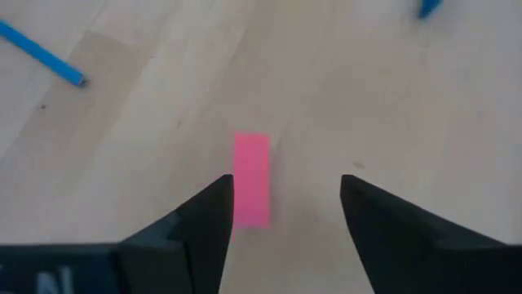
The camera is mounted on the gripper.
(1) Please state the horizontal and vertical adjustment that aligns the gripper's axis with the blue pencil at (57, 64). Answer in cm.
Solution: left: 13 centimetres / up: 5 centimetres
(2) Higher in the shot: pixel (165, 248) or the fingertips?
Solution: the fingertips
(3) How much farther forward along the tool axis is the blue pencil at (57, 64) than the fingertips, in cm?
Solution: 7 centimetres
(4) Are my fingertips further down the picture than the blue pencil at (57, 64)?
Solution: yes
